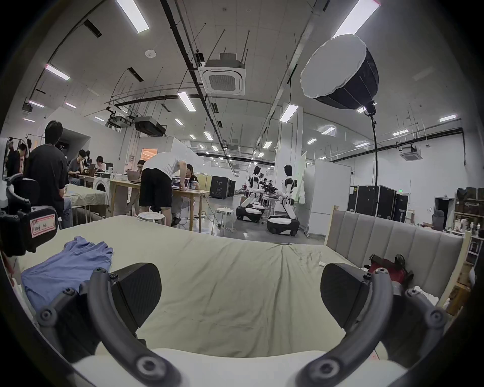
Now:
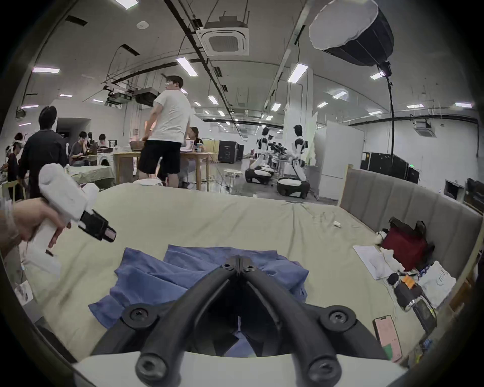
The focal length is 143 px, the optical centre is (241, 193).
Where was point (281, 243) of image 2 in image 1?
[269, 286]
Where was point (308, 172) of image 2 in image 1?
[298, 210]
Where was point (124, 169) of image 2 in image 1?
[119, 197]
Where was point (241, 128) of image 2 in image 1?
[233, 163]
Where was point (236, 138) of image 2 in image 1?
[228, 174]
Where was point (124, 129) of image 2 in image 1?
[121, 154]
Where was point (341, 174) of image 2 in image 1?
[329, 211]
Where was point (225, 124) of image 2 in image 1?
[218, 159]
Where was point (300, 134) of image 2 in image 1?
[290, 173]
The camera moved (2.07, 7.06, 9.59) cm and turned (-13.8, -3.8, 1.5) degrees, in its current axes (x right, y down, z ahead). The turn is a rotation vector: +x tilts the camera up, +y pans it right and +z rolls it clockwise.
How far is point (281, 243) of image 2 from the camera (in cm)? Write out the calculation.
In image 1: (269, 286)
Lens distortion: too large to triangulate
Depth by eye ≈ 52.7 cm
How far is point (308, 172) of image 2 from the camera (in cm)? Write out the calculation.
In image 1: (298, 210)
Lens distortion: too large to triangulate
Depth by eye ≈ 355.8 cm
